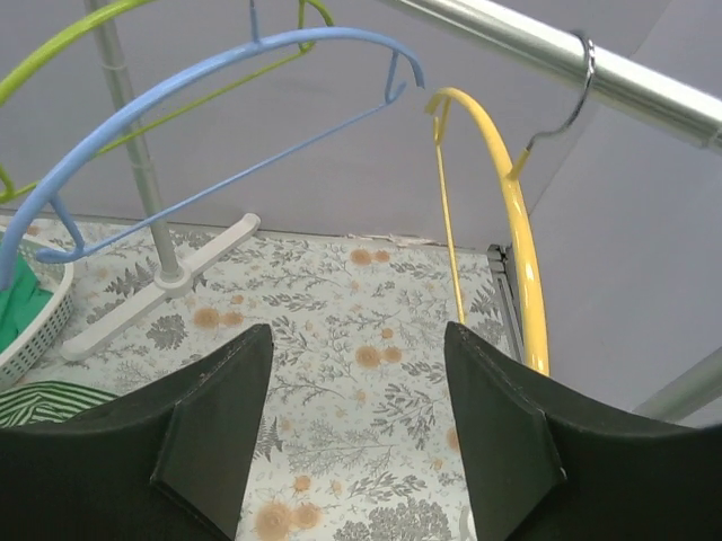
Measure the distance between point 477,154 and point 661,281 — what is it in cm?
34.0

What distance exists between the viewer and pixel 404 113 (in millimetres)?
671

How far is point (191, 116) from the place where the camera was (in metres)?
0.664

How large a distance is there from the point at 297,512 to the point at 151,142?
1.924ft

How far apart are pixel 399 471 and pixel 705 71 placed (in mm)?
604

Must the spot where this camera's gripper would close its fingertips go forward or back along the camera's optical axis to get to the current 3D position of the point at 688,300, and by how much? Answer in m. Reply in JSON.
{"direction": "forward", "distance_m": 0.328}

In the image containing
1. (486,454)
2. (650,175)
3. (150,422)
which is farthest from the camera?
(650,175)

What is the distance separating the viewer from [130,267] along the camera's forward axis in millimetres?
735

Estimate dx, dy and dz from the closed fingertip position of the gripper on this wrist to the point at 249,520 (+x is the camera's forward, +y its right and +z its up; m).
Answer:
(0.395, -0.137, -0.284)

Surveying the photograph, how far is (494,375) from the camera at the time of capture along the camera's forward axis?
9.6 centimetres

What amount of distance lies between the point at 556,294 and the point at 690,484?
0.739 metres

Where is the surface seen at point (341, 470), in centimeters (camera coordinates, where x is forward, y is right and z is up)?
(59.5, -2.7, -26.3)

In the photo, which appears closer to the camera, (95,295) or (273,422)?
(273,422)

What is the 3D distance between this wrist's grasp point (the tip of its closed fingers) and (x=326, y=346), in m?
0.565

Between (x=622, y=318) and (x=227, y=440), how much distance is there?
600mm

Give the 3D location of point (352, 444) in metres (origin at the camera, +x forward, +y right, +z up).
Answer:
(0.618, -0.012, -0.237)

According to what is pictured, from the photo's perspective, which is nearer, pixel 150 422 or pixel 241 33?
pixel 150 422

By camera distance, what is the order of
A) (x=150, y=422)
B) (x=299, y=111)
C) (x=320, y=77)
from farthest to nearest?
(x=299, y=111) > (x=320, y=77) > (x=150, y=422)

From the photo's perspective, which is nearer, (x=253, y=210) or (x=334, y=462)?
(x=334, y=462)

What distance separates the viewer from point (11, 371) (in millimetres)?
566

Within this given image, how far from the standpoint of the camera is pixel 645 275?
1.766 ft

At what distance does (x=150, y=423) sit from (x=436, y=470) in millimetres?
616

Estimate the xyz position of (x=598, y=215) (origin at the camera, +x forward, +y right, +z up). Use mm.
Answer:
(636, 343, 86)

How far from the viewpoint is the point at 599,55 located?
186 mm

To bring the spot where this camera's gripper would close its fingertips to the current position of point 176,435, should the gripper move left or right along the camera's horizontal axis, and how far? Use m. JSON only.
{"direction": "left", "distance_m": 0.030}

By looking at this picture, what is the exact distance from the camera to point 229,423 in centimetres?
10.2

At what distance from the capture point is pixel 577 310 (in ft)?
2.185
